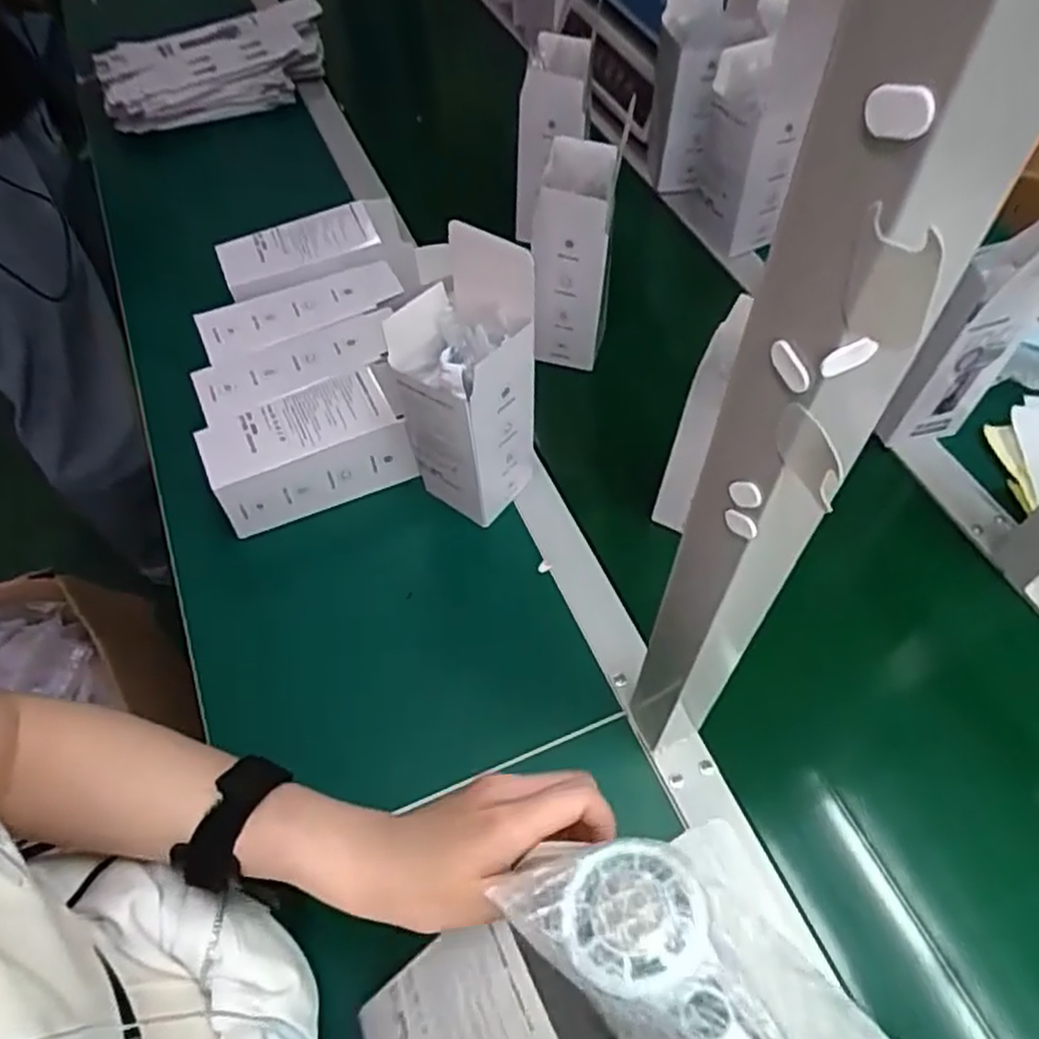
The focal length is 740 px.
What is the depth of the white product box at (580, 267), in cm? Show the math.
Edges: (583, 139), (559, 366)
Physical span ≈ 21.8 cm
Span in pixels = √((583 - 559)² + (366 - 139)²) = 228 px
Depth = focal length · physical span / span in pixels = 740 · 21.8 / 228 = 70.8 cm
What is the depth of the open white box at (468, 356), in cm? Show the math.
Edges: (456, 220), (462, 515)
Physical span ≈ 23.1 cm
Span in pixels = √((462 - 456)² + (515 - 220)²) = 295 px
Depth = focal length · physical span / span in pixels = 740 · 23.1 / 295 = 57.9 cm
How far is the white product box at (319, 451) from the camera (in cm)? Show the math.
Edges: (210, 487), (403, 420)
Physical span ≈ 18.2 cm
Span in pixels = √((403 - 210)² + (487 - 420)²) = 204 px
Depth = focal length · physical span / span in pixels = 740 · 18.2 / 204 = 66.0 cm
